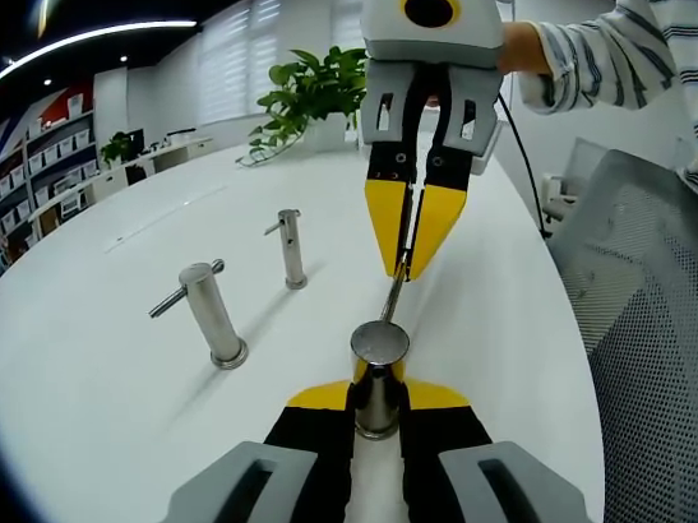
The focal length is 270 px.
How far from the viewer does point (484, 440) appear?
0.196 ft

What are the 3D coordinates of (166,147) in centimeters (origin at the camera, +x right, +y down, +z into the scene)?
(-234.3, -142.9, 262.7)

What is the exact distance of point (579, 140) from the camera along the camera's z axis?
1.365 m

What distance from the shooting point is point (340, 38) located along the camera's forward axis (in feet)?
6.526

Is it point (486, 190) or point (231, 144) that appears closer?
point (486, 190)

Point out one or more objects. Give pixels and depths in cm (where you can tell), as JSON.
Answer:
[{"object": "ceiling light strip", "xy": [100, 33]}, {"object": "metal pin", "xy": [379, 361], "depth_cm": 8.1}]

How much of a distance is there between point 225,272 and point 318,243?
0.102m

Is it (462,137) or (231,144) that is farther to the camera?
(231,144)

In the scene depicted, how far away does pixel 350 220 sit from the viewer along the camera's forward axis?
1.099 feet

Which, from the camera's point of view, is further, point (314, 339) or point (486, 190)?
point (486, 190)

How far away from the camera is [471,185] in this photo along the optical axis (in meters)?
0.495

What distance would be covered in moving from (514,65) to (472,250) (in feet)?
0.626

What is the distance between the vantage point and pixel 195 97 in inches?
118.07

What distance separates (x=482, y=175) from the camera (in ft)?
1.917

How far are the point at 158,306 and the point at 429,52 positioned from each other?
0.625 ft

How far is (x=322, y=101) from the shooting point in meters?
0.678

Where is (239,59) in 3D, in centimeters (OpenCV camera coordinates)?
(-144.8, -252.2, 248.9)

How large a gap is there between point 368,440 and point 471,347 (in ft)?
0.299
